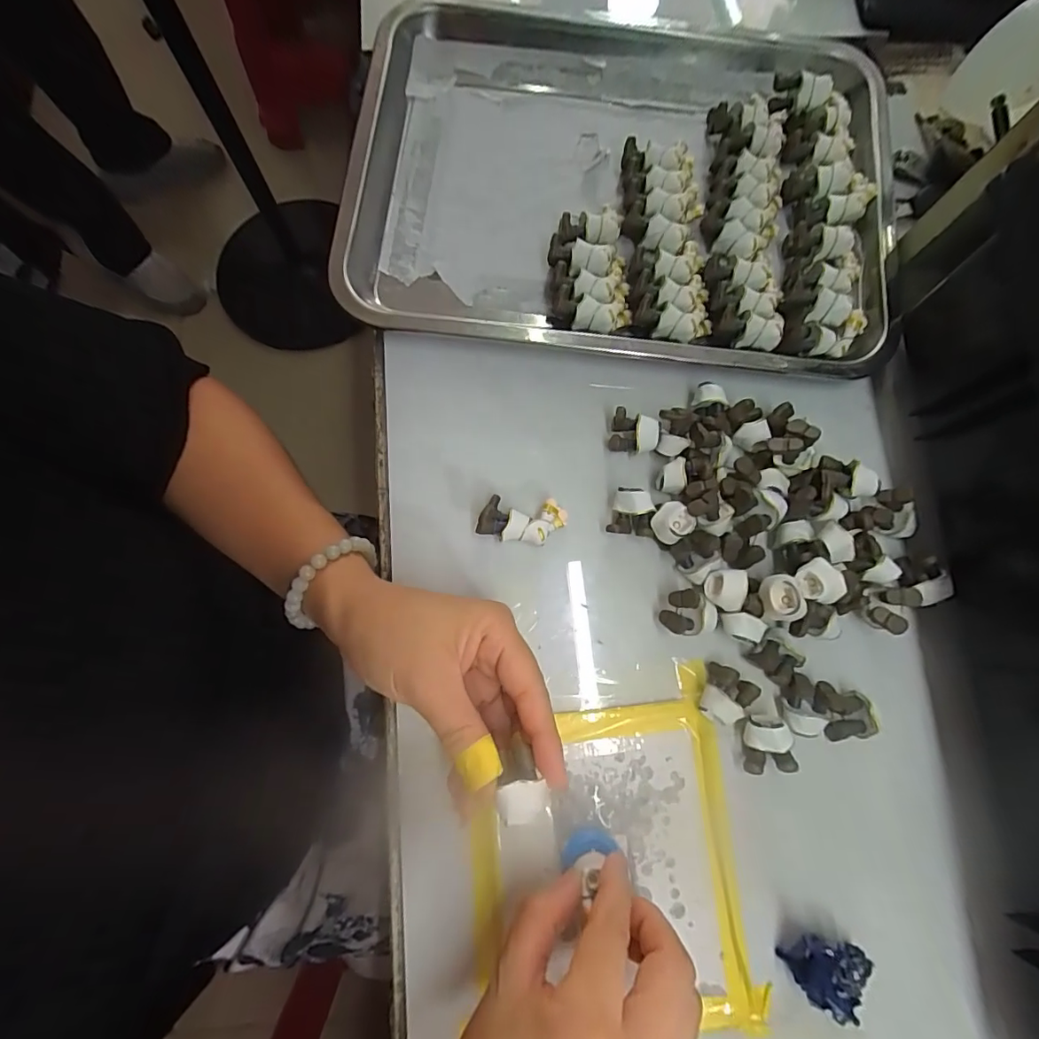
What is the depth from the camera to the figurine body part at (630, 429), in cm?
29.8
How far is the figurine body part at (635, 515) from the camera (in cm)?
28.5
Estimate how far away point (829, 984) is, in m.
0.227
